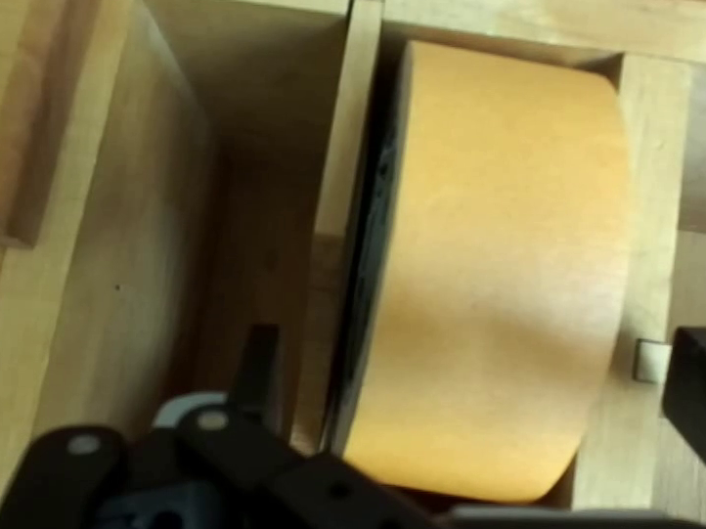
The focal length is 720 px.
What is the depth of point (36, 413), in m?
0.166
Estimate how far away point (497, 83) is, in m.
0.171
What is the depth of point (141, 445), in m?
0.116
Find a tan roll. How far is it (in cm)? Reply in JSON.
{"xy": [498, 304], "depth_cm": 15.3}
